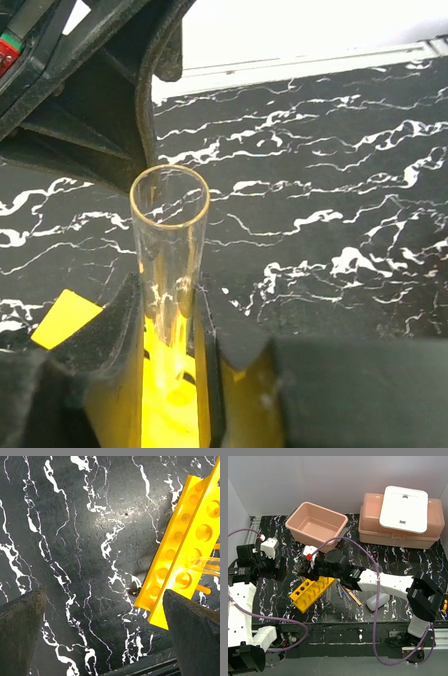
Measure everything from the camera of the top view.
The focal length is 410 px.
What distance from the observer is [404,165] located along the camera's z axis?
48.1cm

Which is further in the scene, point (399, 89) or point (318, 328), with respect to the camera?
point (399, 89)

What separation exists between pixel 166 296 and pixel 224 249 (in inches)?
10.81

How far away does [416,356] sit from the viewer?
0.04 metres

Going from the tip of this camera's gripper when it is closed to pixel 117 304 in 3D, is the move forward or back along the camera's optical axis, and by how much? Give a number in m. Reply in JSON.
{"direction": "back", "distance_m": 0.042}

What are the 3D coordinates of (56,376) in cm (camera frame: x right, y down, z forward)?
(-1.7, 1.6, 4.0)

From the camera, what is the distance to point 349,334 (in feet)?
1.21

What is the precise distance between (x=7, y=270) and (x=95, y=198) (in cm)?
11.1

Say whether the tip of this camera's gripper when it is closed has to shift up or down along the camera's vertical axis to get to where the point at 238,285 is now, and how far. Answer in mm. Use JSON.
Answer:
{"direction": "down", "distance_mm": 36}

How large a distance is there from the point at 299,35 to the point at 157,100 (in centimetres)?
25.0

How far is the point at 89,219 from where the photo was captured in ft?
1.29

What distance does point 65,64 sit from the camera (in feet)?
0.35

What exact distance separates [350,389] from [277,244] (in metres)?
0.38

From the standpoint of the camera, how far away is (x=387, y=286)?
39.8cm

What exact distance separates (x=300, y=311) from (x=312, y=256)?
2.33 inches

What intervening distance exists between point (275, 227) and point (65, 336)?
238 millimetres

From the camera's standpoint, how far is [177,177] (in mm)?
108

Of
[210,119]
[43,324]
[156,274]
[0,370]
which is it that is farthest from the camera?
[210,119]

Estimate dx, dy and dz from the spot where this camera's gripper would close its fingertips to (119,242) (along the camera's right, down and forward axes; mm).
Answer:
(-84, -3, 239)

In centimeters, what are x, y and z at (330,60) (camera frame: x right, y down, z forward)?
(14.4, -22.3, 57.4)

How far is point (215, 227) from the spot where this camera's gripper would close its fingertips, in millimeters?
261

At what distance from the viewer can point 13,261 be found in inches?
14.28

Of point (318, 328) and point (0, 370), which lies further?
point (318, 328)

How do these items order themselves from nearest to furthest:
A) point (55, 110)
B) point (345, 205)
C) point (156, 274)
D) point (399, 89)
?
1. point (156, 274)
2. point (55, 110)
3. point (345, 205)
4. point (399, 89)

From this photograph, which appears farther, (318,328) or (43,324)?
(318,328)

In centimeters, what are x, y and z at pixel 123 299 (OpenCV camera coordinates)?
(-2.8, 2.1, 10.9)

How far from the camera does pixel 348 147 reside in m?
0.49
